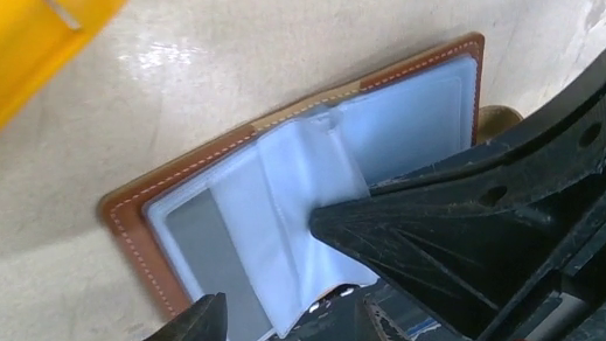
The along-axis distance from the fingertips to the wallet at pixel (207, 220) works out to 4cm.
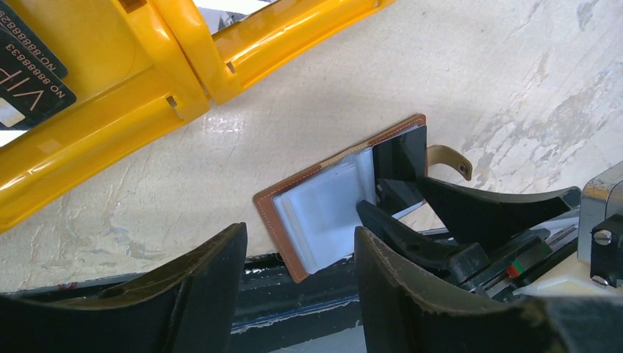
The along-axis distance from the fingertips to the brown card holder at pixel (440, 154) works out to 14cm.
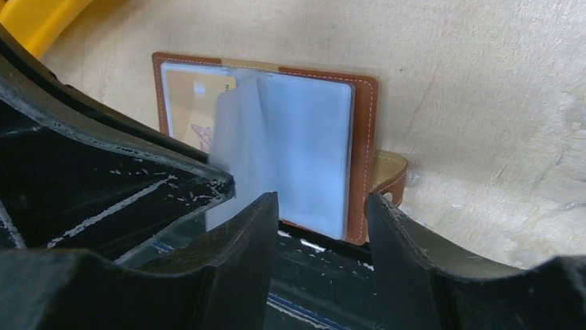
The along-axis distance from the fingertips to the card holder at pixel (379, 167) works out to 4cm.
